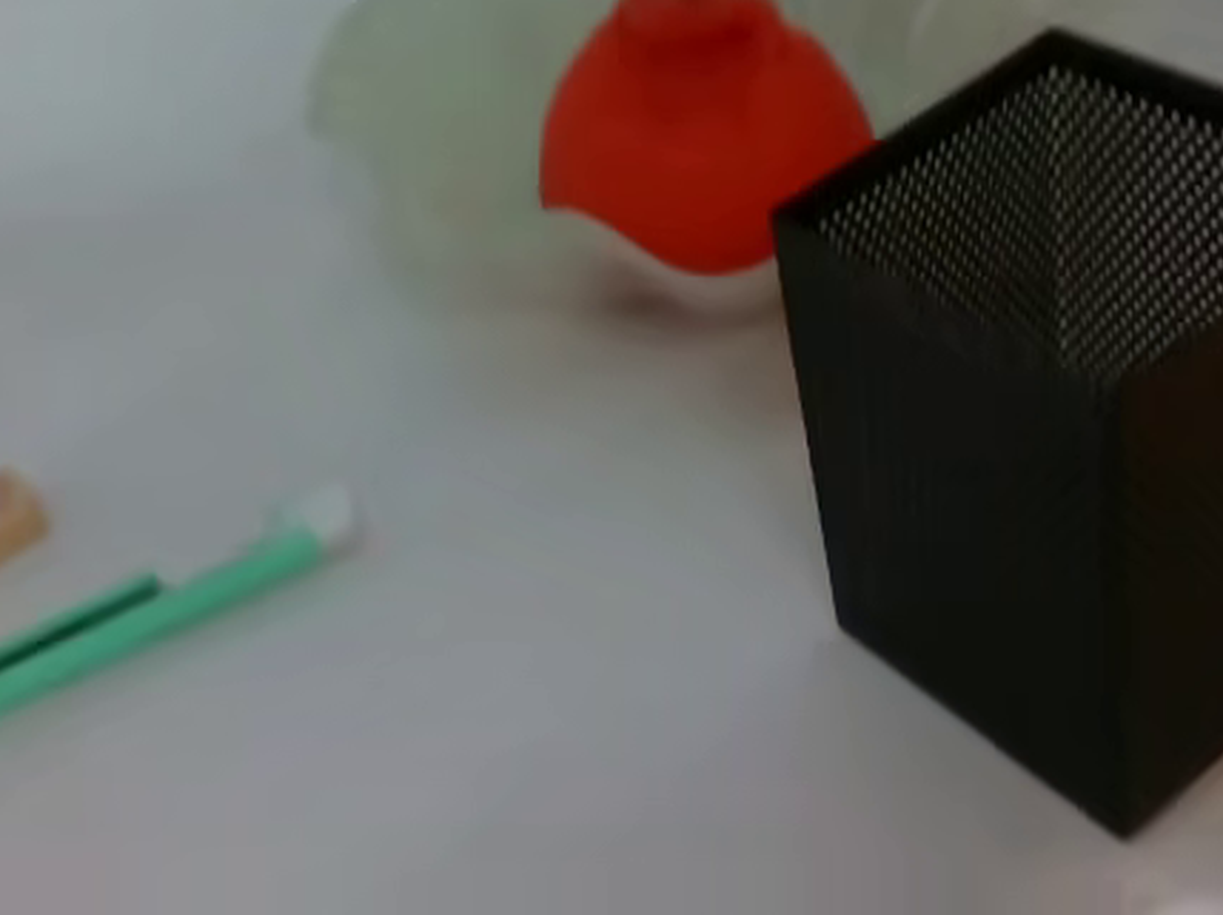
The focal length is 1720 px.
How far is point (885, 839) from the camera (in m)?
0.317
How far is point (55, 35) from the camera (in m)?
0.669
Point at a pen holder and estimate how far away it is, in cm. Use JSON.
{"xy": [1076, 434], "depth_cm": 25.4}
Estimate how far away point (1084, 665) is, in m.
0.284
